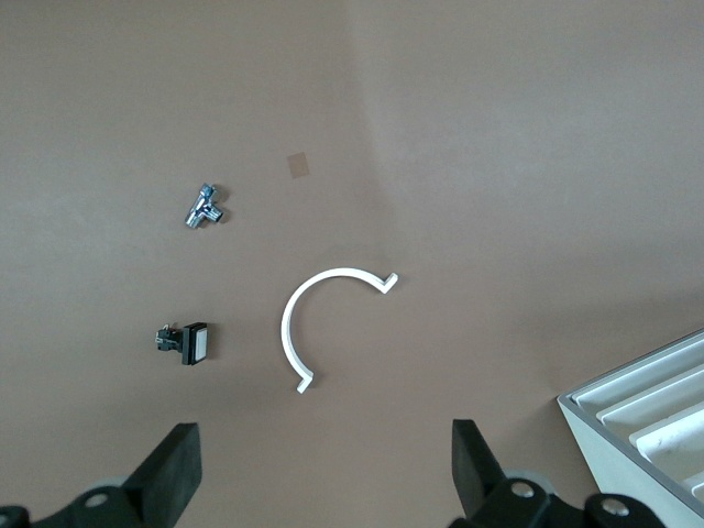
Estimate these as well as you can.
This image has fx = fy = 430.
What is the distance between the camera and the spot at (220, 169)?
Somewhere near 55.2 centimeters.
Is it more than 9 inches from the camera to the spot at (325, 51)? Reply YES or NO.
YES
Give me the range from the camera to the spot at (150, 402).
Looks like 57.8 centimeters.
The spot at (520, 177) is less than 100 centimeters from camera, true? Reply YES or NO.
YES
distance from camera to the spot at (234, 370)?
Depth: 57.6 centimeters.
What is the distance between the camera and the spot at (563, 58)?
Close to 54.4 centimeters.
